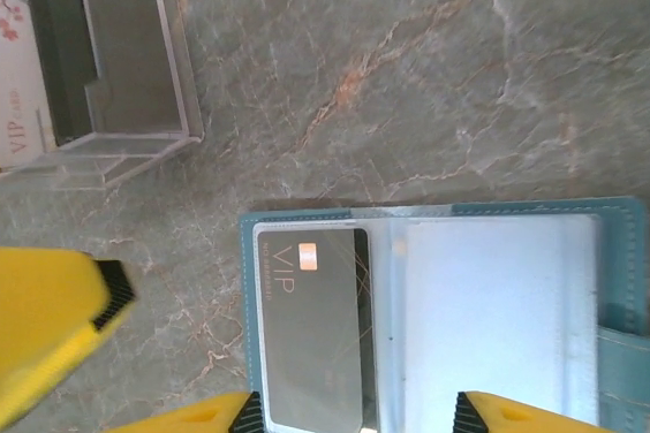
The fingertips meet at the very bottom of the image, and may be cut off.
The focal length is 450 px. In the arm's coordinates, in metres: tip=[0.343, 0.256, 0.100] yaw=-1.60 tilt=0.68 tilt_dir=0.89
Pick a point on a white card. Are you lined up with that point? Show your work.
White card: pixel (12, 74)
Spot straight below the gripper: (466, 338)
Gap right in the image ≈ -0.215 m
Gap up in the image ≈ 0.110 m
Image right, in the arm's axes = (cos(yaw), sin(yaw)) = (cos(-1.60), sin(-1.60)) = (-0.029, -1.000)
Image up, in the arm's axes = (-sin(yaw), cos(yaw)) = (1.000, -0.029)
Move = gap right × image right + gap up × image up = -0.215 × (-0.029, -1.000) + 0.110 × (1.000, -0.029) = (0.116, 0.212) m
Target = tip + move = (0.343, 0.256) + (0.116, 0.212) = (0.459, 0.468) m
Distance to move = √(0.116² + 0.212²) = 0.242 m
Lined up (within 0.02 m)? 0.242 ≥ 0.02, so no
